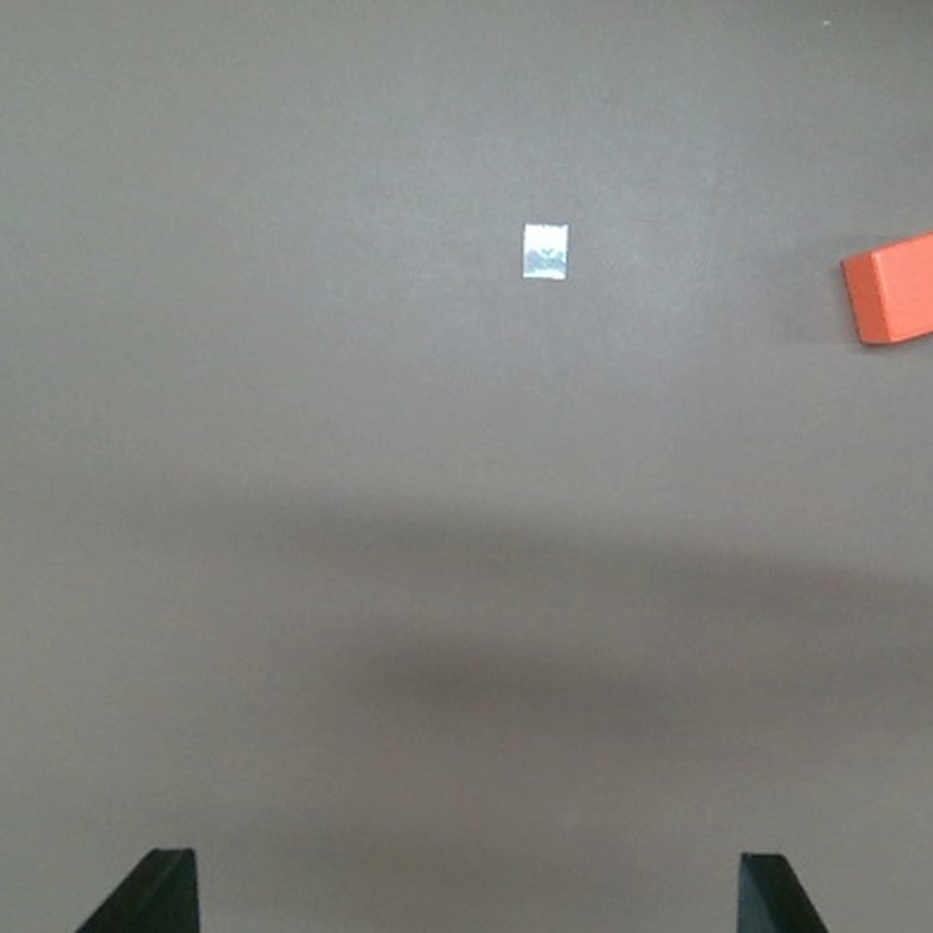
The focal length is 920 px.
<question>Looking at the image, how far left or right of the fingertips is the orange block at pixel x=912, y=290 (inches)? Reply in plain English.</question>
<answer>Centering the tool tip on the orange block at pixel x=912, y=290 calls for a sideways translation of 8.2 inches to the right.</answer>
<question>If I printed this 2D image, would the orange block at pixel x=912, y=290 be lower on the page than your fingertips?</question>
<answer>No.</answer>
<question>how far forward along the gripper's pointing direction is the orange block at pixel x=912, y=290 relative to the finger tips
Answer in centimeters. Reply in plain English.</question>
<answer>The forward distance from the fingertips along the approach axis to the orange block at pixel x=912, y=290 is 32.1 centimeters.</answer>
